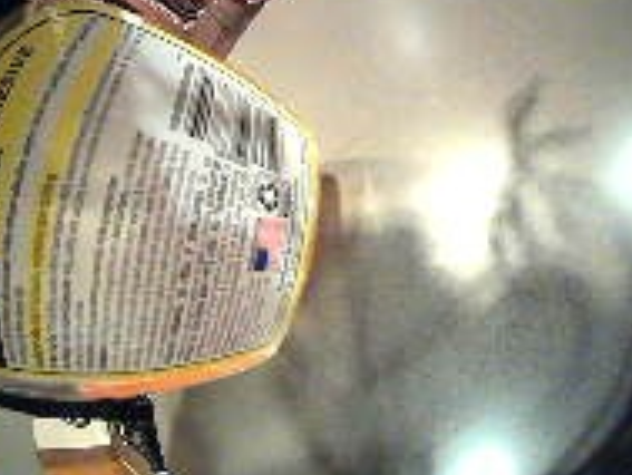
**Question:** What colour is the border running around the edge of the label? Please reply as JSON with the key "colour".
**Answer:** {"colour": "yellow"}

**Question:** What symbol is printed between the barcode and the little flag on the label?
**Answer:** It looks like a recycling symbol made of dark arrows.

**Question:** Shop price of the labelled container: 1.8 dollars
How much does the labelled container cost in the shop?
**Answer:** 1.8 dollars

**Question:** From the camera's point of view, is pixel x=433, y=81 more than 3.7 cm away? Format: JSON
**Answer:** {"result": true}

**Question:** how much behind the spot seen at x=506, y=265 is pixel x=453, y=85
Give it in centimetres. Round it. Format: JSON
**Answer:** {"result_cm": 2}

**Question:** From where this photo was taken, how far away is pixel x=369, y=406, in centimetres? Round it. Format: JSON
**Answer:** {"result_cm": 8}

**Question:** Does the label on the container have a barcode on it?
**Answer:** Yes, it does.

